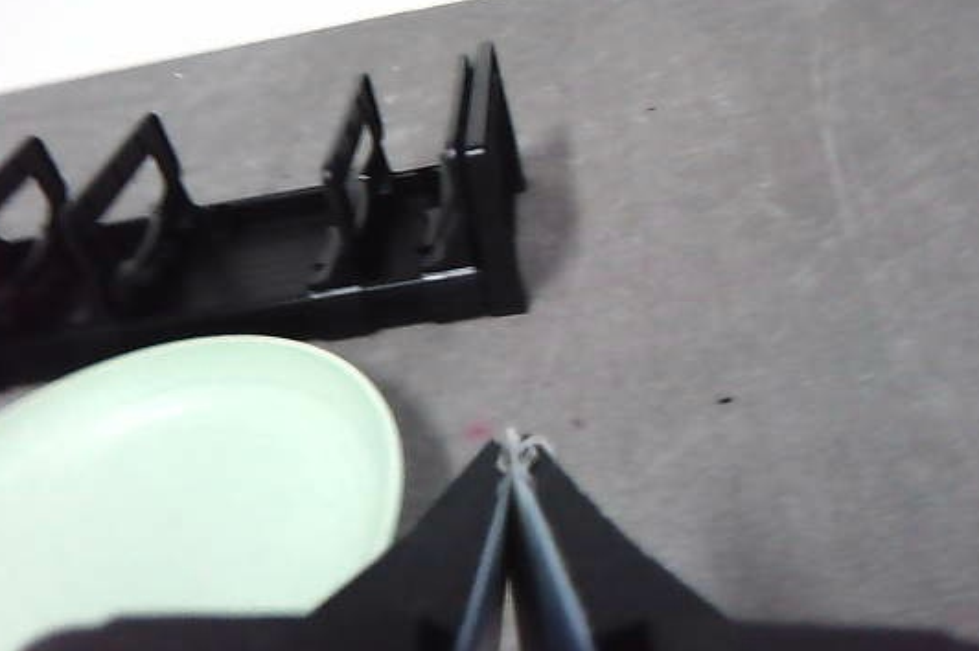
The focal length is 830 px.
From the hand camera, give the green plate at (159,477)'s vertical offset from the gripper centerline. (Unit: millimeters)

down 106mm

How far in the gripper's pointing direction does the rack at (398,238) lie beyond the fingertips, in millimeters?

276mm

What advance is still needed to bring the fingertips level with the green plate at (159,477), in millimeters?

156mm

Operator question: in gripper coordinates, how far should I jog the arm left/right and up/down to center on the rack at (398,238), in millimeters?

left 60mm, then down 47mm

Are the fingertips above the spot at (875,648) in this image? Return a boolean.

true

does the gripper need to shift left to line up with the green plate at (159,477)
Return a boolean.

true

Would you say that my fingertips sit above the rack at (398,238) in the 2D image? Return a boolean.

false

